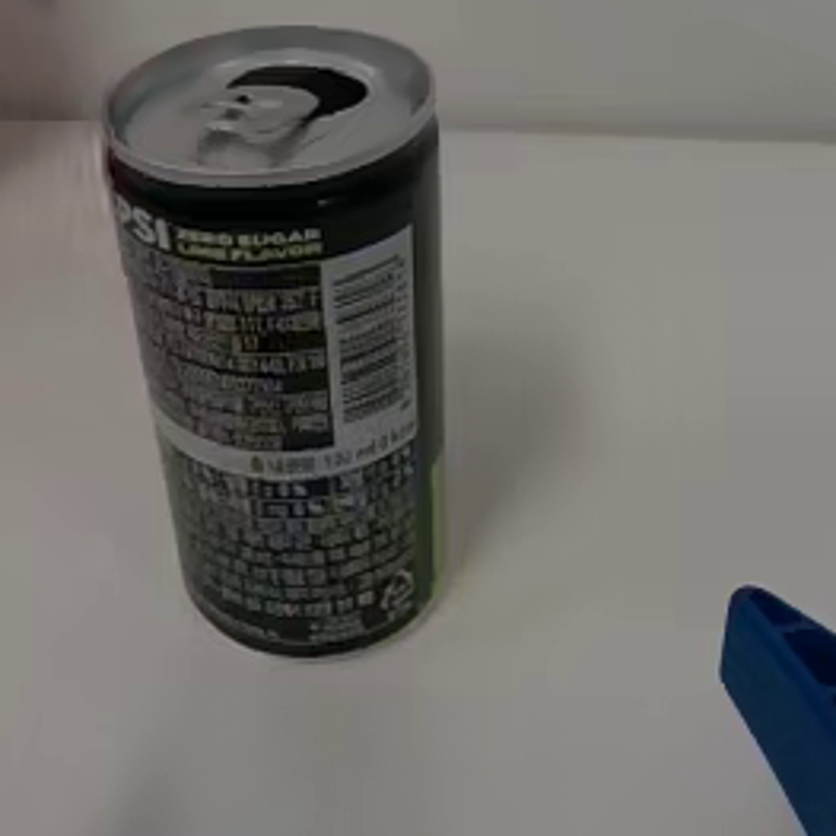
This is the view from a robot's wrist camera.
Question: Can the hand, opened 0.1 m, get around the can? Return a boolean.
Answer: True

Question: How long is the can please? [m] Roughly is fine.
Answer: 0.11

Question: What's the distance from my viewpoint to the can? [m] Roughly is fine.
Answer: 0.19

